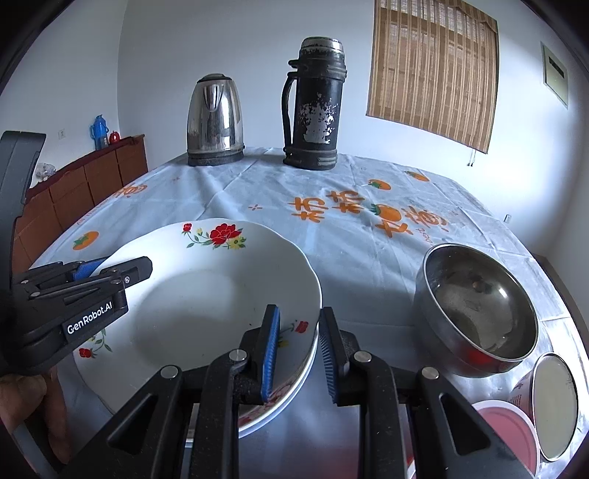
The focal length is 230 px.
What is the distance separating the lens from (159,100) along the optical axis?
58.70 inches

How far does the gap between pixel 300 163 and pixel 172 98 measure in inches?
76.69

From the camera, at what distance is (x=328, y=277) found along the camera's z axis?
22.0 centimetres

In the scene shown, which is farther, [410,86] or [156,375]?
[410,86]

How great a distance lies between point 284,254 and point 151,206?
30.3cm

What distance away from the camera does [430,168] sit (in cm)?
155.6

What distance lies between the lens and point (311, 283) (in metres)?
0.139

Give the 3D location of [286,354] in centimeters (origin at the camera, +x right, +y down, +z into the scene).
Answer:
(-0.5, 5.4, 11.3)

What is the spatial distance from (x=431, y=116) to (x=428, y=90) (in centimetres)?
22.6

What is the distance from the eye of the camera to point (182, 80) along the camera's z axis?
137.2cm

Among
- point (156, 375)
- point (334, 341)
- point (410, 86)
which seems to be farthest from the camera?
point (410, 86)

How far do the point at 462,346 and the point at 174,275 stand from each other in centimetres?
21.7

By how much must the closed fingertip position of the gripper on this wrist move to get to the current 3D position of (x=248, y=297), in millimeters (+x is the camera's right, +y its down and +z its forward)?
(-37, -5, 32)

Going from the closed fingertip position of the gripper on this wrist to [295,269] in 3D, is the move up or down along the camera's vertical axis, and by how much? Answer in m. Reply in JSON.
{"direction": "up", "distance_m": 0.026}

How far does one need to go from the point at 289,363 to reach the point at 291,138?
1.739ft

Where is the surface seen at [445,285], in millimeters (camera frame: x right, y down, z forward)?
(133, 28, 170)

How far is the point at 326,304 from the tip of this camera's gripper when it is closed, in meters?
0.069

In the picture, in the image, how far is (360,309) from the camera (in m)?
0.190

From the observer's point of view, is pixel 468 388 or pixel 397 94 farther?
pixel 397 94

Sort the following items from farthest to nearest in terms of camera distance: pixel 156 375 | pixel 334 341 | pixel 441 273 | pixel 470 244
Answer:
pixel 470 244, pixel 441 273, pixel 334 341, pixel 156 375

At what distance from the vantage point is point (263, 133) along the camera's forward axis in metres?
1.635

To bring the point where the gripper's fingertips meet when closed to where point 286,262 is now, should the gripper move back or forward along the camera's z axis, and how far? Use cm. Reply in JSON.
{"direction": "forward", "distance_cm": 2.9}

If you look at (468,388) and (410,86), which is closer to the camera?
(468,388)

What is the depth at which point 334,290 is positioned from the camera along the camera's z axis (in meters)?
0.206

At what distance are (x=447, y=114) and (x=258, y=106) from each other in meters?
1.533

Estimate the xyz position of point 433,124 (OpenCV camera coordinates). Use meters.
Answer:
(1.097, -1.035, 1.347)

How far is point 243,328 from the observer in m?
0.146
